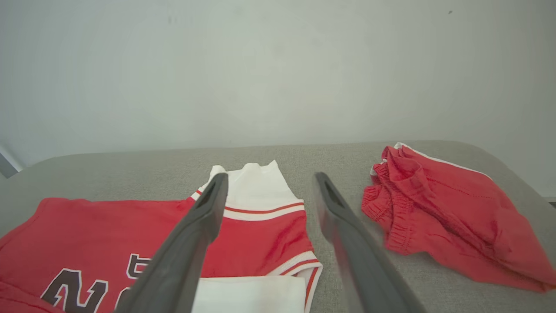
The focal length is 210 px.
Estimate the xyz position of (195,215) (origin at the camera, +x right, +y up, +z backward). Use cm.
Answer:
(-3.0, -2.2, -7.9)

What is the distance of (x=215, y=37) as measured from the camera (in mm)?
444

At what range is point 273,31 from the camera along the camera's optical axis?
424 mm

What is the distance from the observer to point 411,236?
7.57 inches

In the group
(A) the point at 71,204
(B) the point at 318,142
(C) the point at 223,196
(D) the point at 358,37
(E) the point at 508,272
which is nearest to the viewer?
(C) the point at 223,196

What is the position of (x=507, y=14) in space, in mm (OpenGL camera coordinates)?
(418, 256, -357)

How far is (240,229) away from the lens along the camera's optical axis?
0.802 feet

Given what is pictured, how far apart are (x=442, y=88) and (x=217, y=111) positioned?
51.2 centimetres

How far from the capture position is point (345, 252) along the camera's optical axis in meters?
0.070

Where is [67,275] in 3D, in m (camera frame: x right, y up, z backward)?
(-0.229, -0.131, -0.222)

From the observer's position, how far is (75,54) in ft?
1.653

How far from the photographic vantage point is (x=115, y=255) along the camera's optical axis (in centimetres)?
23.6

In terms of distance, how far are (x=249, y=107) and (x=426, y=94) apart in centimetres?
39.6

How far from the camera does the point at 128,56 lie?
1.610 feet

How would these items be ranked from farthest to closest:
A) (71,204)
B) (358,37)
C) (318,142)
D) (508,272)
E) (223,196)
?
(318,142) → (358,37) → (71,204) → (508,272) → (223,196)

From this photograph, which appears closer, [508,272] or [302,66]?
[508,272]

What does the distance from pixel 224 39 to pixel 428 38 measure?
40.1 centimetres

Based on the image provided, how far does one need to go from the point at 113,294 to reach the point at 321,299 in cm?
20.0

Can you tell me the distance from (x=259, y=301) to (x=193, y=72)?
18.92 inches

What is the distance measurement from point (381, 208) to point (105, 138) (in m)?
0.777

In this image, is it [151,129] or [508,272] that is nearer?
[508,272]

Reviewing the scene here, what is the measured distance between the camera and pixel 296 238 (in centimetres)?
22.2
